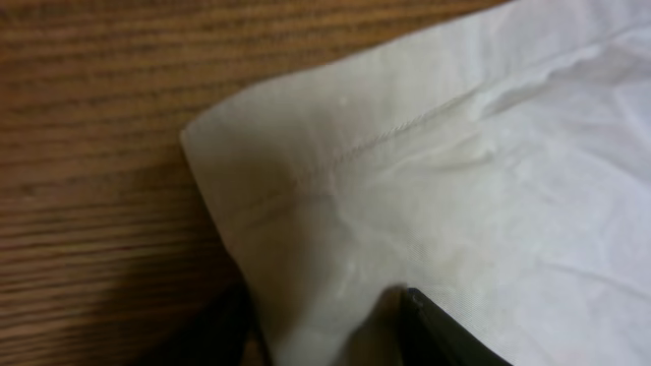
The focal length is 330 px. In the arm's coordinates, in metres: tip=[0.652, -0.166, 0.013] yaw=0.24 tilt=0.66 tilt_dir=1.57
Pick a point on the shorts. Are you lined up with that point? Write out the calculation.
Shorts: pixel (407, 173)
Going straight down, the gripper lands at: (323, 300)
Error right in the picture: about 0.024 m
Error up in the picture: about 0.037 m
Picture right, in the arm's axes = (cos(yaw), sin(yaw)) = (cos(0.24), sin(0.24)) = (0.971, 0.238)
Picture up, in the arm's axes = (-sin(yaw), cos(yaw)) = (-0.238, 0.971)
Move = error right * picture right + error up * picture up = 0.024 * (0.971, 0.238) + 0.037 * (-0.238, 0.971) = (0.014, 0.042) m
Goal = tip + move = (0.652, -0.166) + (0.014, 0.042) = (0.666, -0.124) m
Length of the move = sqrt(0.014^2 + 0.042^2) = 0.044 m
Lined up (within 0.02 m)? 0.044 >= 0.02, so no
